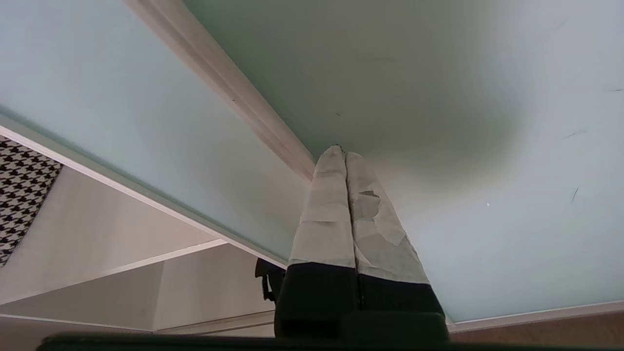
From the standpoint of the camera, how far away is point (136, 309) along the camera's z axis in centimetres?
94.7

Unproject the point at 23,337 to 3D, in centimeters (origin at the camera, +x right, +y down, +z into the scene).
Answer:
(-65.7, 36.4, 70.7)

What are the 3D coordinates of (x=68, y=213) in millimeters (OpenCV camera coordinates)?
(-494, 75, 629)

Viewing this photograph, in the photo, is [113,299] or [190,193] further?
[113,299]

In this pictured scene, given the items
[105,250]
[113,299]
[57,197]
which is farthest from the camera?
[113,299]

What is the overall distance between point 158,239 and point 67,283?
0.696ft

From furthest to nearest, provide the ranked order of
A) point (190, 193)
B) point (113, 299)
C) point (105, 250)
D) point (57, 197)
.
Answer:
1. point (113, 299)
2. point (57, 197)
3. point (105, 250)
4. point (190, 193)

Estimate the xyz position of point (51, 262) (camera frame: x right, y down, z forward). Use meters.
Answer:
(-0.484, 0.158, 0.575)

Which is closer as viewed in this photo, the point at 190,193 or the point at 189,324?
the point at 190,193

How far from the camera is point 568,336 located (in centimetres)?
65.1

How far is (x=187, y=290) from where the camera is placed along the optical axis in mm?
1006

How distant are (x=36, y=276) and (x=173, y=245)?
0.32 metres

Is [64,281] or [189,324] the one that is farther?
[189,324]

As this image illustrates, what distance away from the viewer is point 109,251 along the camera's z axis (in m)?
0.52

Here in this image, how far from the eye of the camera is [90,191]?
0.64 meters

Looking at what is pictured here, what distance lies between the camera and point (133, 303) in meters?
0.94

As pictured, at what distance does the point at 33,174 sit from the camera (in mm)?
670

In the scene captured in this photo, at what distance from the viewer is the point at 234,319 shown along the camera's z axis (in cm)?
89.3

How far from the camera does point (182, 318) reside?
3.161 feet

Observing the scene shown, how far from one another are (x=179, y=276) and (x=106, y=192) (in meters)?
0.54

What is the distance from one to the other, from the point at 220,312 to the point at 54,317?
0.39 m

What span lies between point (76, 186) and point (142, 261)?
330 mm

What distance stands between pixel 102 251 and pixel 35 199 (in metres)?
0.29
